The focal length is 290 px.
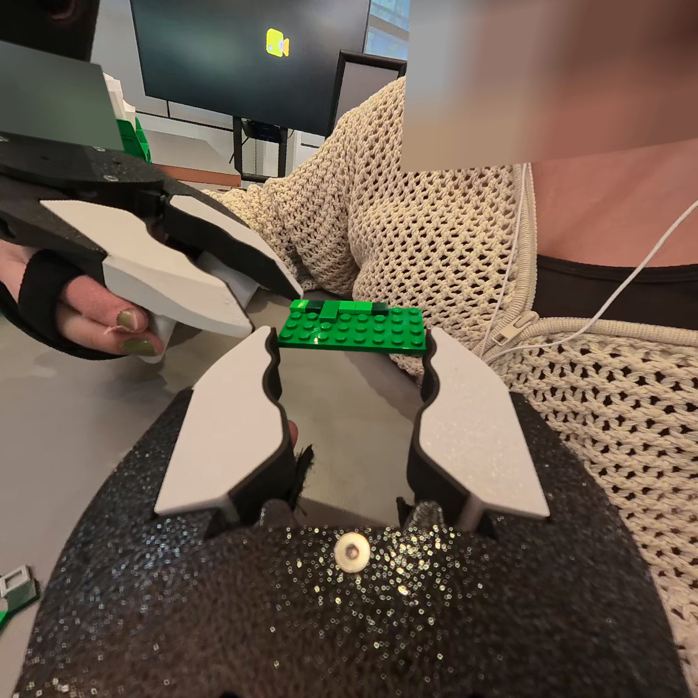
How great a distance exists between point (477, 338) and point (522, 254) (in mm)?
58

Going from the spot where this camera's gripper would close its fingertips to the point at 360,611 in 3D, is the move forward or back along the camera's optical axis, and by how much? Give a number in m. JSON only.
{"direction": "back", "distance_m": 0.101}

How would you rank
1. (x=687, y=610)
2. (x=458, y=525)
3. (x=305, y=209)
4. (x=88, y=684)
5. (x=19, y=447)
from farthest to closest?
1. (x=305, y=209)
2. (x=19, y=447)
3. (x=687, y=610)
4. (x=458, y=525)
5. (x=88, y=684)

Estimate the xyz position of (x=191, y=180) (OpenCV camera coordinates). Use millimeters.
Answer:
(-443, -474, 823)

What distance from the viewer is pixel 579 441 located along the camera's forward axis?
6.47 inches

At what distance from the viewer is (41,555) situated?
0.127 metres

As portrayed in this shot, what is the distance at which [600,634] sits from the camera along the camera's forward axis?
1.74 inches

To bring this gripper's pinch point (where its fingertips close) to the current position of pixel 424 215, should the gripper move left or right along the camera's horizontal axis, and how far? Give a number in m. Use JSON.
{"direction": "right", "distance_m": 0.057}

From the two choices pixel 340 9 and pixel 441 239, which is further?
pixel 340 9

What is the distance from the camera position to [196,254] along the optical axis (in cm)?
16.6

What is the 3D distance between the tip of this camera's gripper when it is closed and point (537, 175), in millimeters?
167

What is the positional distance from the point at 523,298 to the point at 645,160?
86 millimetres

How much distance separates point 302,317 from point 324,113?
3.128m

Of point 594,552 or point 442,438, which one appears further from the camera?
point 442,438

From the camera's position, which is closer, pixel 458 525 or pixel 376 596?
pixel 376 596

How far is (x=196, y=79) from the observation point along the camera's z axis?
213.1cm

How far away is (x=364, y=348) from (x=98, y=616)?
0.100 metres

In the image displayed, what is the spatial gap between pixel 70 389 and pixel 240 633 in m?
0.236

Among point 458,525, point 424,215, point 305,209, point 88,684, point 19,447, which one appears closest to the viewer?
point 88,684

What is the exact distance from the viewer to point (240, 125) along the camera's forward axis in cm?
249.7

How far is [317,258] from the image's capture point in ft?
1.121

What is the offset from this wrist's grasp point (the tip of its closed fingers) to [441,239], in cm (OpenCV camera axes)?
(6.6, -7.1, 7.0)

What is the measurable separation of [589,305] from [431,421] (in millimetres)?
149

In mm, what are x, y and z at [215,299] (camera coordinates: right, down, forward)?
(-53, -19, 116)

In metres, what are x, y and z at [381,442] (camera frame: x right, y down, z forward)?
(0.023, 0.067, 0.209)

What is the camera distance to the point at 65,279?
0.125 meters

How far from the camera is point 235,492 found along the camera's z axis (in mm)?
62
